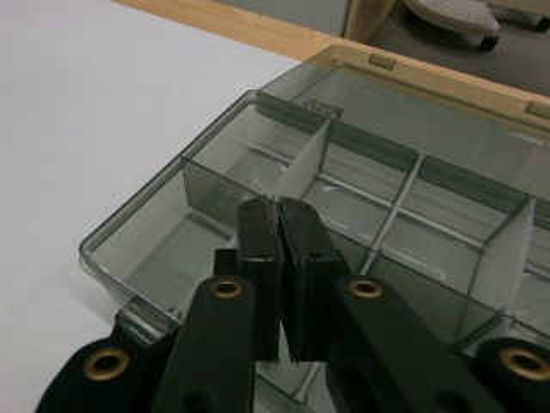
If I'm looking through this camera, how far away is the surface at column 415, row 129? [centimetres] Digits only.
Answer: 26.2
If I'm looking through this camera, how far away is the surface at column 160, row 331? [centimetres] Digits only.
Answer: 13.1
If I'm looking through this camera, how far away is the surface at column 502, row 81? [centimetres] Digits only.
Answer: 142.6
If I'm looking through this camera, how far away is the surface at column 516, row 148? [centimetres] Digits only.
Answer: 25.5
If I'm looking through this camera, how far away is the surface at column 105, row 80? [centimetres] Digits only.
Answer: 28.0
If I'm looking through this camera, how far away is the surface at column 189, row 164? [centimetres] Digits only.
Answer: 17.4
